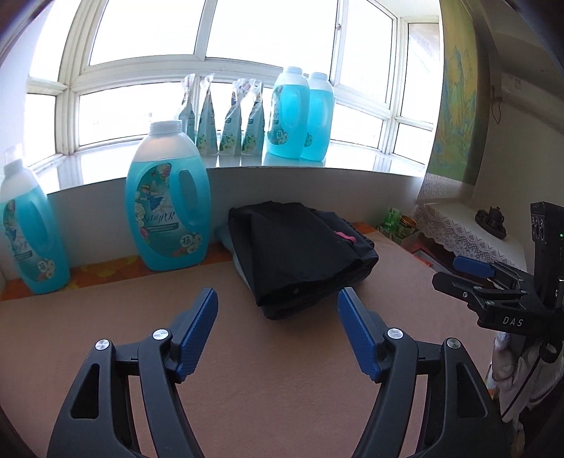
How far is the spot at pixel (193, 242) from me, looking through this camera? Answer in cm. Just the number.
39.3
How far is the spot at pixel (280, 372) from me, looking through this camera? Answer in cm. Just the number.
24.2
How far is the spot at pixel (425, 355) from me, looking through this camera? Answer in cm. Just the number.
5.6
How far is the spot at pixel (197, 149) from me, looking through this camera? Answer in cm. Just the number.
33.4
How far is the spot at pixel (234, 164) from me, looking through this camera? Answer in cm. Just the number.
45.1
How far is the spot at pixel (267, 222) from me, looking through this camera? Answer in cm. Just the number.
39.1
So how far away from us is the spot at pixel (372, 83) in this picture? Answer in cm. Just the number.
130.2
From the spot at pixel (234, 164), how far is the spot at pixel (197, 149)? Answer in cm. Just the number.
12.5
